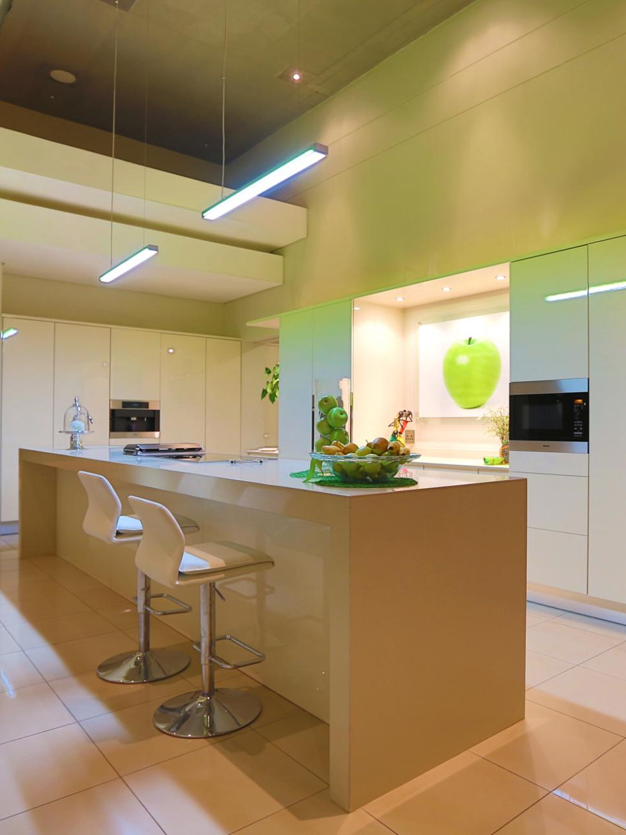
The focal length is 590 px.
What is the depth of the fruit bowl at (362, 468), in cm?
206.2
